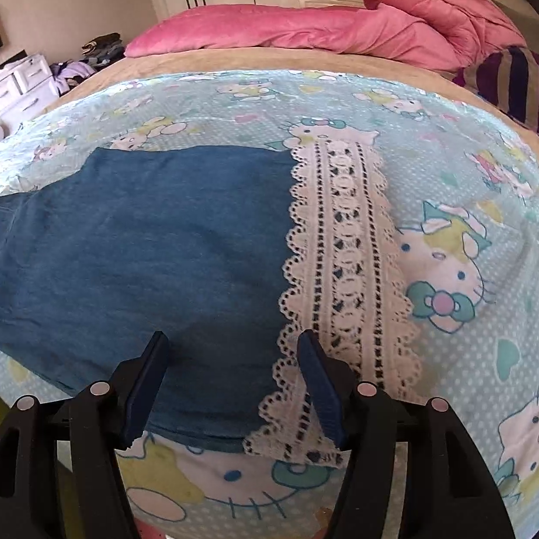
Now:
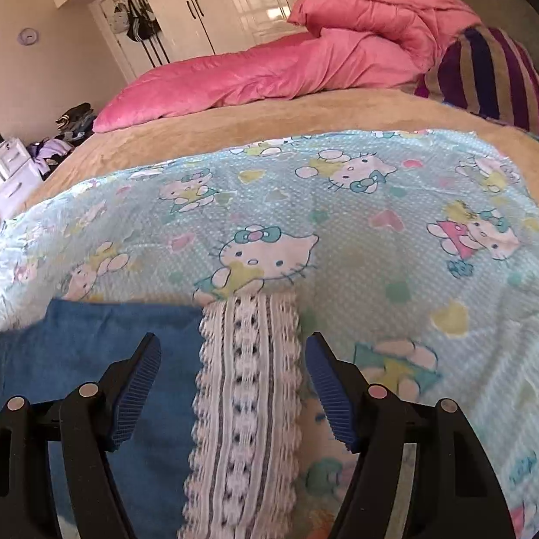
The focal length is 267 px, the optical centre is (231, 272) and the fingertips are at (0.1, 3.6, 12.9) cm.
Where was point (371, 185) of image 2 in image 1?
[418, 117]
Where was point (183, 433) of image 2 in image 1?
[276, 240]
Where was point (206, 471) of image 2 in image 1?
[306, 280]
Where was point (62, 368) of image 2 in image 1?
[99, 205]
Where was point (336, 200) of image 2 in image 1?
[391, 117]
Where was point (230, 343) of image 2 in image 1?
[326, 164]
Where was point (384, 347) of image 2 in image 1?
[446, 208]
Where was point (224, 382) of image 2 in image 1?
[322, 193]
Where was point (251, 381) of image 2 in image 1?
[349, 195]
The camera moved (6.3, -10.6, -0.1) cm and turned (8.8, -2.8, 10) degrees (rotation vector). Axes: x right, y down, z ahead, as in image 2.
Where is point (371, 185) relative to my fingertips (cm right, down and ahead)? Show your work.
Match in image 1: (418, 117)
Lens distortion: too large to triangulate
Estimated depth ≈ 25.9 cm
Right of the camera ≈ 15.8 cm
Down from the camera ≈ -9.7 cm
Offset = (right, down, depth) - fingertips = (15.8, -9.7, 25.9) - (0.1, 3.6, 12.9) = (15.7, -13.3, 13.0) cm
Between the fingers? no
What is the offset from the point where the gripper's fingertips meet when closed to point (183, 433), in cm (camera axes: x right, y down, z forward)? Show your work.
Match in image 1: (276, 240)
Lens distortion: too large to triangulate
Estimated depth ≈ 15.8 cm
Right of the camera ≈ -3.3 cm
Down from the camera ≈ 11.2 cm
Offset = (right, down, depth) - fingertips = (-3.3, 11.2, 15.8) - (0.1, 3.6, 12.9) = (-3.4, 7.6, 2.9) cm
Between the fingers? no
